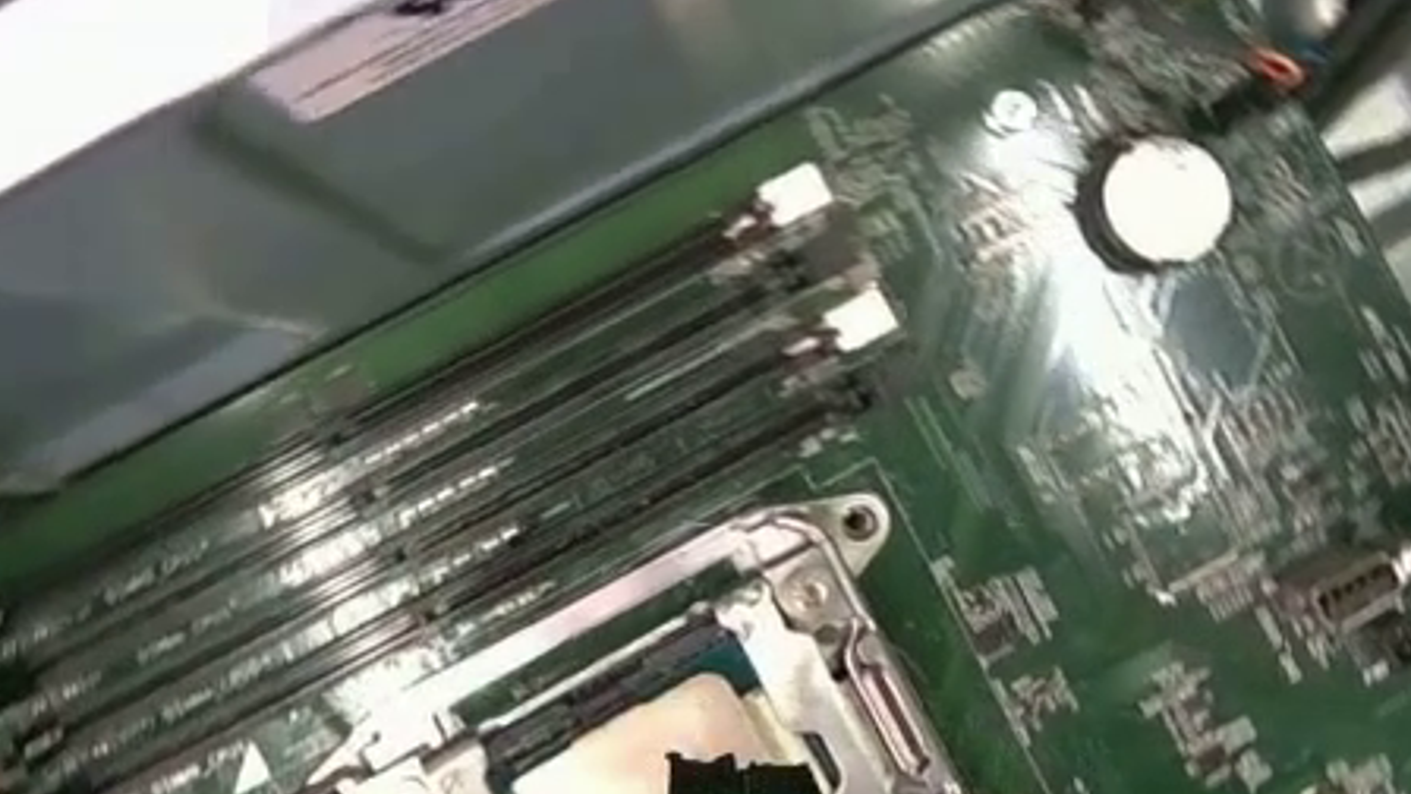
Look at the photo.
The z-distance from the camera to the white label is 9 centimetres.
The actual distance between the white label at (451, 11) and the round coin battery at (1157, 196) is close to 14 centimetres.
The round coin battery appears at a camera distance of 20 centimetres.
